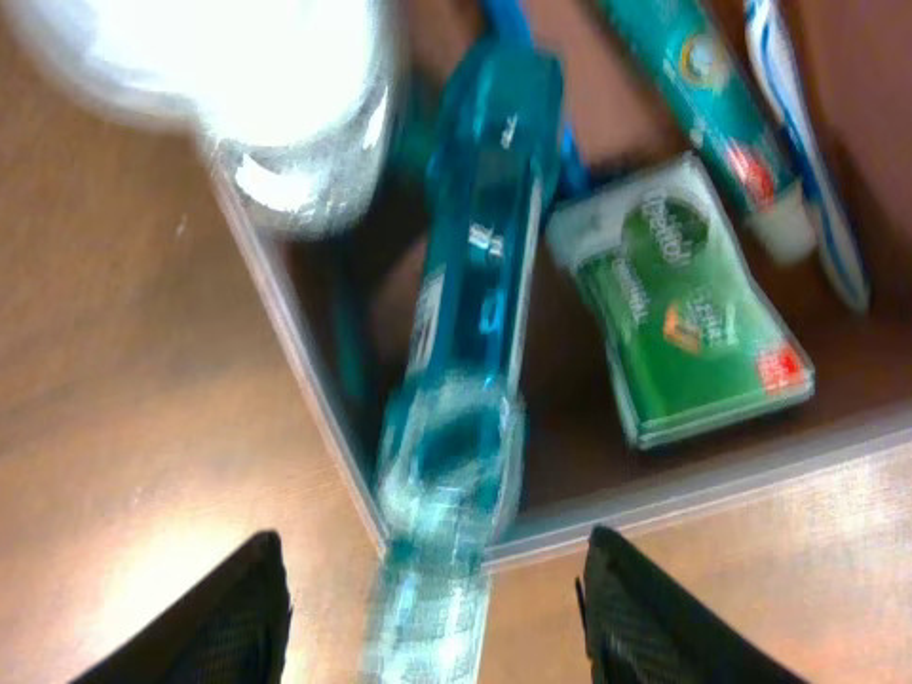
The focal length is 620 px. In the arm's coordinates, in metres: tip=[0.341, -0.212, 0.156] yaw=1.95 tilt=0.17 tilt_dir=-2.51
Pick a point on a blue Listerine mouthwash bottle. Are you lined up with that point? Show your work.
Blue Listerine mouthwash bottle: at (453, 417)
Spot straight below the gripper: (447, 424)
Offset right in the picture ≈ 0.002 m
Offset up in the picture ≈ 0.001 m
Picture right, in the arm's axes = (cos(yaw), sin(yaw)) = (cos(1.95), sin(1.95)) = (-0.370, 0.929)
Picture up, in the arm's axes = (-sin(yaw), cos(yaw)) = (-0.929, -0.370)
Move = offset right × picture right + offset up × picture up = 0.002 × (-0.370, 0.929) + 0.001 × (-0.929, -0.370) = (-0.002, 0.001) m
Goal = tip + move = (0.341, -0.212) + (-0.002, 0.001) = (0.339, -0.211) m
Distance to move = √((-0.002)² + 0.001²) = 0.002 m
Lined up (within 0.02 m)? 0.002 < 0.02, so yes
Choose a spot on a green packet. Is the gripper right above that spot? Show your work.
Green packet: at (711, 367)
Spot straight below the gripper: (447, 424)
Offset right in the picture ≈ 0.081 m
Offset up in the picture ≈ -0.003 m
Picture right, in the arm's axes = (cos(yaw), sin(yaw)) = (cos(1.95), sin(1.95)) = (-0.370, 0.929)
Picture up, in the arm's axes = (-sin(yaw), cos(yaw)) = (-0.929, -0.370)
Move = offset right × picture right + offset up × picture up = 0.081 × (-0.370, 0.929) + (-0.003) × (-0.929, -0.370) = (-0.027, 0.076) m
Goal = tip + move = (0.341, -0.212) + (-0.027, 0.076) = (0.314, -0.136) m
Distance to move = √((-0.027)² + 0.076²) = 0.081 m
Lined up (within 0.02 m)? 0.081 ≥ 0.02, so no
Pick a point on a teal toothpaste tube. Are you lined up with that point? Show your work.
Teal toothpaste tube: at (745, 162)
Spot straight below the gripper: (447, 424)
Offset right in the picture ≈ 0.103 m
Offset up in the picture ≈ 0.059 m
Picture right, in the arm's axes = (cos(yaw), sin(yaw)) = (cos(1.95), sin(1.95)) = (-0.370, 0.929)
Picture up, in the arm's axes = (-sin(yaw), cos(yaw)) = (-0.929, -0.370)
Move = offset right × picture right + offset up × picture up = 0.103 × (-0.370, 0.929) + 0.059 × (-0.929, -0.370) = (-0.093, 0.074) m
Goal = tip + move = (0.341, -0.212) + (-0.093, 0.074) = (0.248, -0.138) m
Distance to move = √((-0.093)² + 0.074²) = 0.119 m
Lined up (within 0.02 m)? 0.119 ≥ 0.02, so no
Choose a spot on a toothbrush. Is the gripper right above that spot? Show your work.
Toothbrush: at (770, 46)
Spot straight below the gripper: (447, 424)
Offset right in the picture ≈ 0.108 m
Offset up in the picture ≈ 0.098 m
Picture right, in the arm's axes = (cos(yaw), sin(yaw)) = (cos(1.95), sin(1.95)) = (-0.370, 0.929)
Picture up, in the arm's axes = (-sin(yaw), cos(yaw)) = (-0.929, -0.370)
Move = offset right × picture right + offset up × picture up = 0.108 × (-0.370, 0.929) + 0.098 × (-0.929, -0.370) = (-0.131, 0.064) m
Goal = tip + move = (0.341, -0.212) + (-0.131, 0.064) = (0.210, -0.148) m
Distance to move = √((-0.131)² + 0.064²) = 0.146 m
Lined up (within 0.02 m)? 0.146 ≥ 0.02, so no
